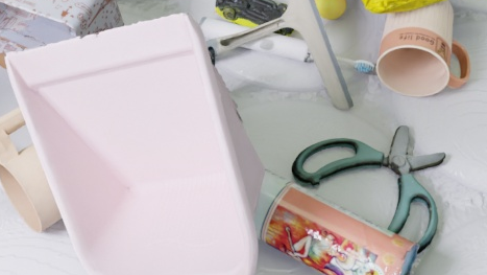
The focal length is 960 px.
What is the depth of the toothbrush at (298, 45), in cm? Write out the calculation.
Edges: (200, 25), (375, 67)
Real span across the line of sight ≈ 21.9 cm
Span in the image = √((375 - 200)² + (67 - 25)²) = 180 px
Distance from the camera = focal length × real span / span in the image = 960 × 21.9 / 180 = 116.8 cm
